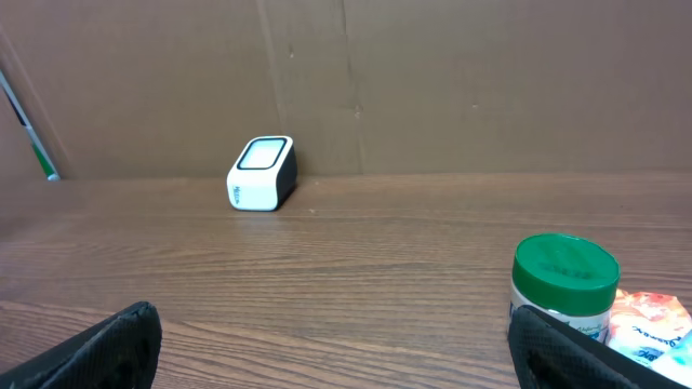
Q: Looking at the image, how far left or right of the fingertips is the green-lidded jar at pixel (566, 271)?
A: It comes to 0.155 m right.
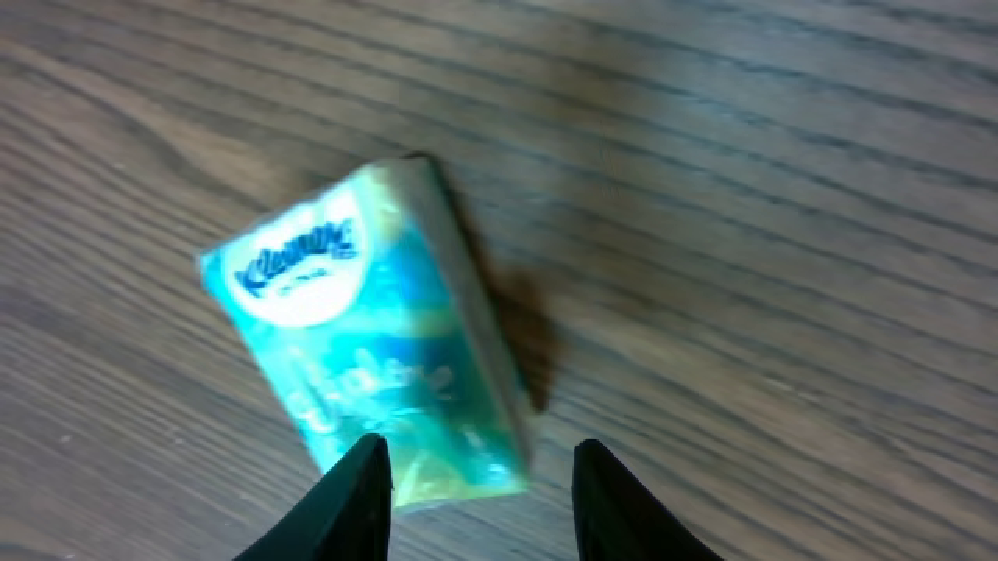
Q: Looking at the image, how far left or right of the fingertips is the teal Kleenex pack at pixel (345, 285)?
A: It comes to 0.030 m left.
